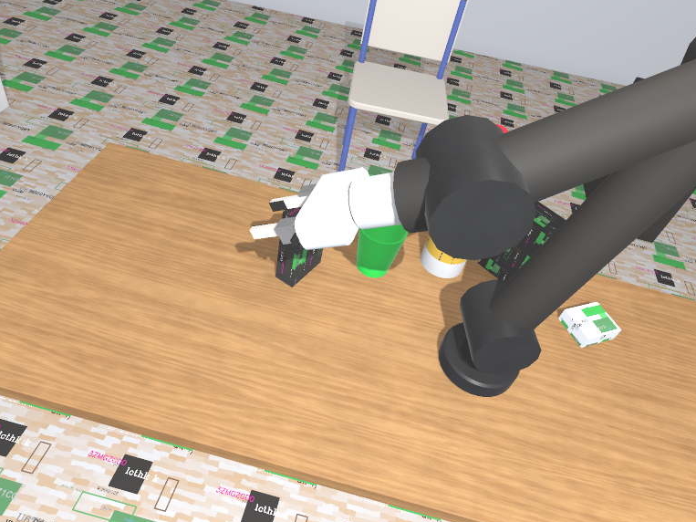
Prompt: Where along the depth axis is the cup at 379,253, counting from the camera? Answer in mm.
Response: 943

Prompt: Where along the depth axis is the box at 589,324, counting from the camera? Answer in mm.
Response: 975

Prompt: Where along the depth axis is the point at 608,143, counting from the camera? Answer in mm.
Response: 503

Prompt: Where along the depth axis is the point at 676,315, counting from the camera? Answer in mm.
Response: 1080

Prompt: Where along the depth axis is the point at 444,115, counting from the camera? Answer in mm.
Response: 2266

Prompt: Where along the depth axis is the point at 610,125, counting from the camera? Answer in mm.
Response: 502

Prompt: I need to know which is nearer the camera, the point at 358,105 or the point at 649,376.
Response: point at 649,376

Prompt: Can you estimate how far the cup at 379,253 is from the box at 589,324? Answer in mm.
Response: 417

